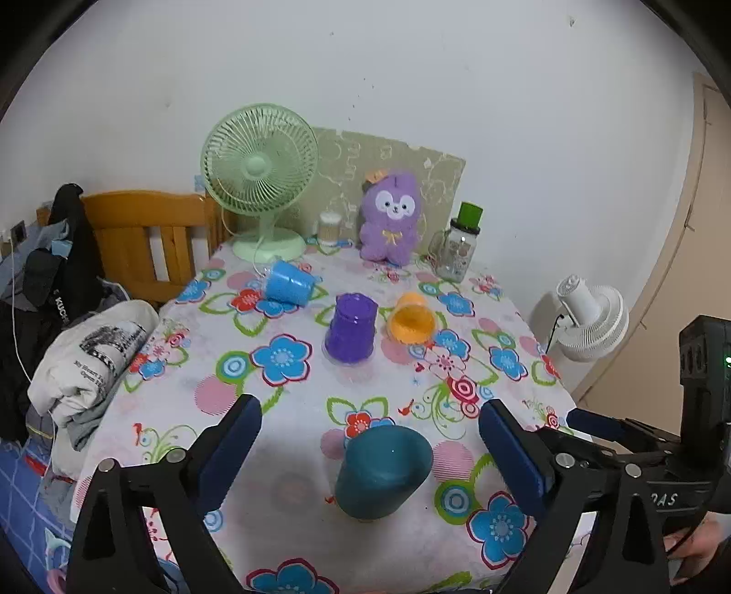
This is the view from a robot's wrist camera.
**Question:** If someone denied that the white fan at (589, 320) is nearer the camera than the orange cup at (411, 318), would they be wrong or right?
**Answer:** right

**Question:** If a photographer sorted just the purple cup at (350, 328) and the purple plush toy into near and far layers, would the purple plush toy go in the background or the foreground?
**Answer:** the background

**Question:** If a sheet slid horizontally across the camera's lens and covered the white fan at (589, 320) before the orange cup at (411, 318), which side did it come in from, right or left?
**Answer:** right

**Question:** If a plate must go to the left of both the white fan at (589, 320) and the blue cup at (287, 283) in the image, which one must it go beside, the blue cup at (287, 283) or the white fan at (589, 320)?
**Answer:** the blue cup

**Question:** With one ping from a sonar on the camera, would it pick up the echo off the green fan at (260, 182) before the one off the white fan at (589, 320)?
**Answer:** yes

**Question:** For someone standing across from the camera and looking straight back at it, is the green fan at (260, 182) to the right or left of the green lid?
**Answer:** right

